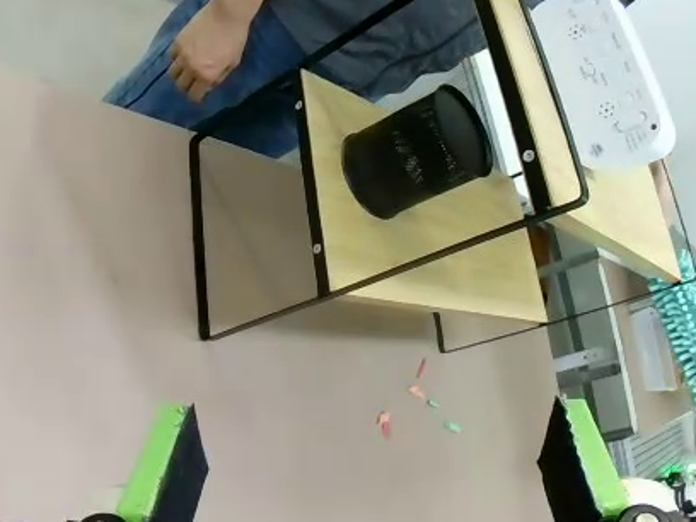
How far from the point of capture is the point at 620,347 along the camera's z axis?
181.1 centimetres

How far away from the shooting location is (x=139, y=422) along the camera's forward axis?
1.555 ft

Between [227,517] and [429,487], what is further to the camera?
[429,487]

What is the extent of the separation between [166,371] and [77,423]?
0.10 meters

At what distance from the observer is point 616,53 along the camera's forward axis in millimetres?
390

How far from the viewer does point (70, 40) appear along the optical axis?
1.52 m

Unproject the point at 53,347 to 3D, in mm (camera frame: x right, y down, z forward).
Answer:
(-225, 68, 436)

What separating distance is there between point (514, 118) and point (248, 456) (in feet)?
1.23

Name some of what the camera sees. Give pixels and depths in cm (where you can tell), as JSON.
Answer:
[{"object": "cup", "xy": [415, 150], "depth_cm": 47.3}, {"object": "shelf", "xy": [420, 248]}]

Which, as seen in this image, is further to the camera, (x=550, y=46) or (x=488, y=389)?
(x=488, y=389)

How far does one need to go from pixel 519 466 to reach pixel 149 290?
670mm

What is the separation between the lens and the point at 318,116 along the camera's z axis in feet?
1.68

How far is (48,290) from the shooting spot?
44.6 centimetres

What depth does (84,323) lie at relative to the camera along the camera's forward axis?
0.46 meters

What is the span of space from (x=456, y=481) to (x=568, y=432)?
2.337ft

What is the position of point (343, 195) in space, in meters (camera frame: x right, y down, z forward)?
(-0.003, -0.053, 0.501)

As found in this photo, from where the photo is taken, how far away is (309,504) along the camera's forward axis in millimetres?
584

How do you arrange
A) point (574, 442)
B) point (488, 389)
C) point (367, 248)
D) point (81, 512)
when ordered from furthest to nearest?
point (488, 389)
point (367, 248)
point (81, 512)
point (574, 442)
